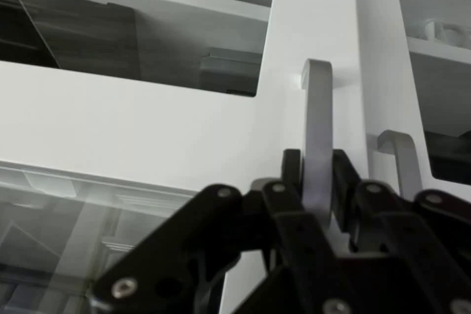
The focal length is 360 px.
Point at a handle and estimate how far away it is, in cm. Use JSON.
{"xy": [318, 107], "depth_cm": 17.1}
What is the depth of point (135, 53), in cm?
47.6
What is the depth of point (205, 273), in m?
0.099
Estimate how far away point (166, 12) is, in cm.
42.5
